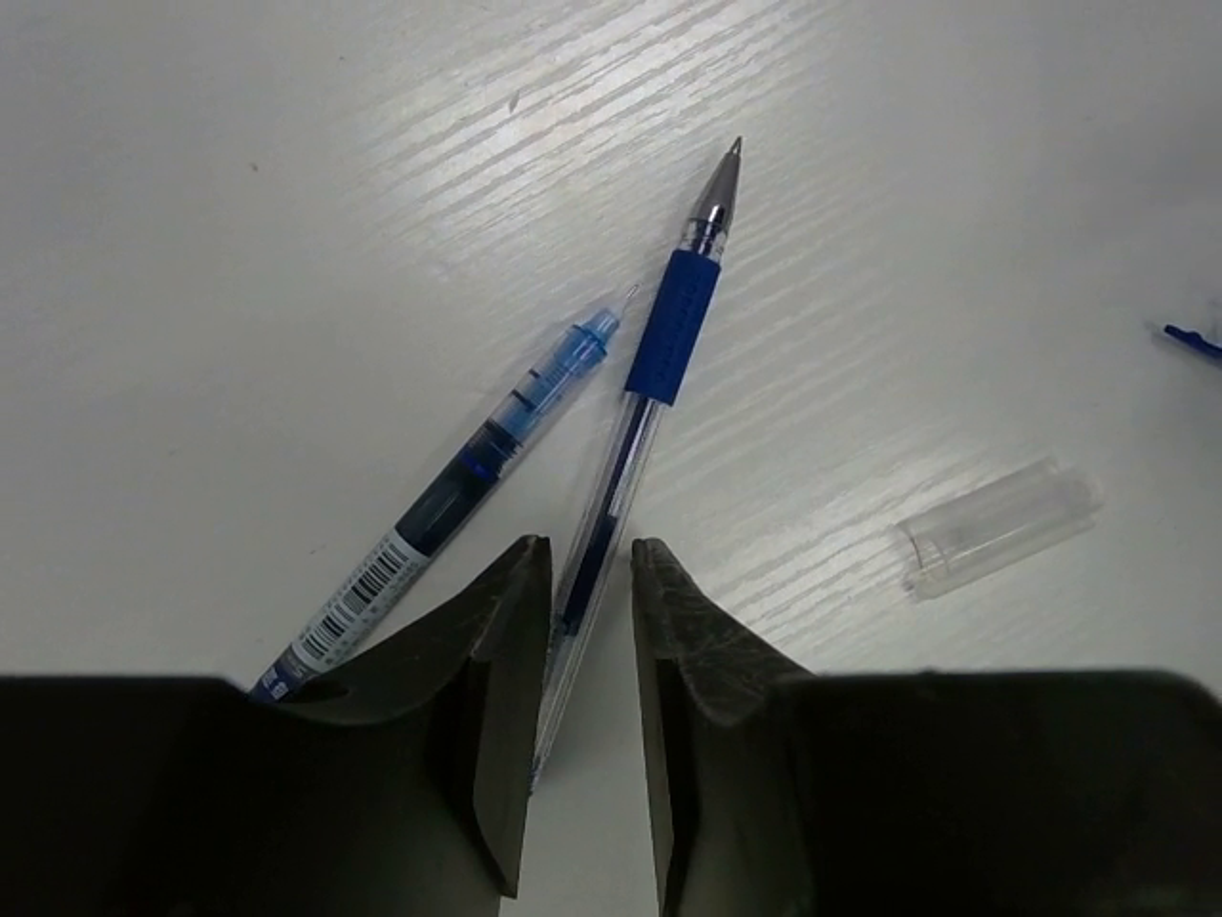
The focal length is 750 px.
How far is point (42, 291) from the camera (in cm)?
13.4
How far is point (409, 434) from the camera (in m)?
0.144
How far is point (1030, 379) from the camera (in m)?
0.162
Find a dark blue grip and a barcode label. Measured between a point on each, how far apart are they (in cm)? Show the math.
Dark blue grip: at (684, 295), depth: about 14.4 cm
Barcode label: at (392, 564), depth: about 14.1 cm
Gap in the image plane: about 7.6 cm
Depth gap = 14.4 - 14.1 = 0.3 cm
Distance = sqrt(gap in the image plane^2 + depth gap^2) = sqrt(7.6^2 + 0.3^2) = 7.6 cm
